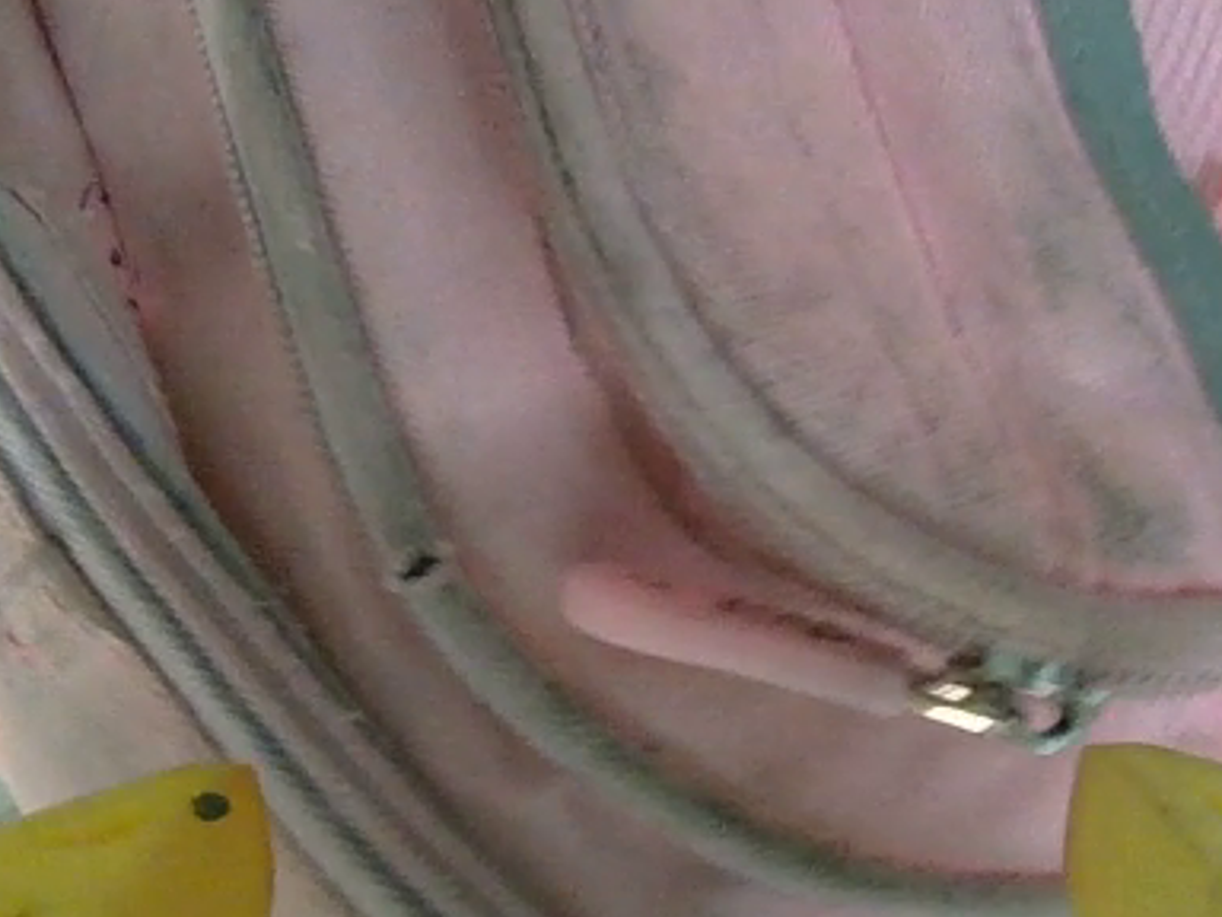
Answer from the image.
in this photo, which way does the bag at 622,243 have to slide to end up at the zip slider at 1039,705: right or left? right
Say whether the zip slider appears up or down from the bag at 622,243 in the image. down
